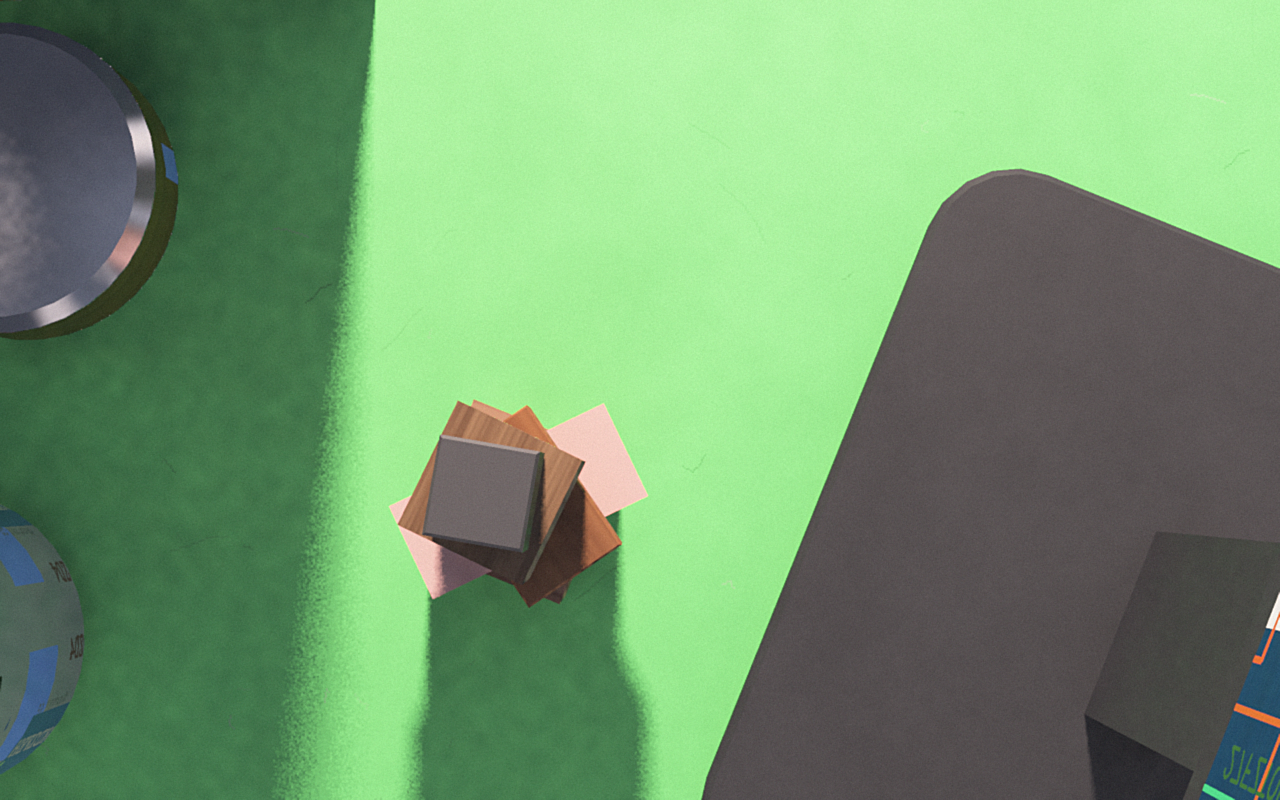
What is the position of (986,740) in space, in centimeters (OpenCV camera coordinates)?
(9.7, 9.5, 54.3)

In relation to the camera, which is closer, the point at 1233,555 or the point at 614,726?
the point at 1233,555

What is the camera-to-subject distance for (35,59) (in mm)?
526

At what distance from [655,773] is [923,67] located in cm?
21.6

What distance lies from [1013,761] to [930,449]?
9.0cm

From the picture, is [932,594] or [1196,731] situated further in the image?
[932,594]

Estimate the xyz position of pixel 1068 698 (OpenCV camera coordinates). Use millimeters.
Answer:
(120, 83, 543)

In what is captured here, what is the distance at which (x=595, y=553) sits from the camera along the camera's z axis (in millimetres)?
462

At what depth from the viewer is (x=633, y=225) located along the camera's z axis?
1.835 ft

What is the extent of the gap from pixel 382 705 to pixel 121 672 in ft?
0.25

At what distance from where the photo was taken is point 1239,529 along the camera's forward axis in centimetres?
54.5

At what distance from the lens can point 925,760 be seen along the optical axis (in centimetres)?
54.3

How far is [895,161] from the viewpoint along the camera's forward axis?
56.0 cm

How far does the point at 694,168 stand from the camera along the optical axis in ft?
1.84

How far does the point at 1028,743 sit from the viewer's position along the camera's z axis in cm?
54.3

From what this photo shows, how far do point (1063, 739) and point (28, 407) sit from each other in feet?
1.01

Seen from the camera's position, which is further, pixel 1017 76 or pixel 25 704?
pixel 1017 76

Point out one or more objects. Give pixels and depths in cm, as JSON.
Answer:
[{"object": "block", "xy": [483, 493], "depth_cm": 41.1}]
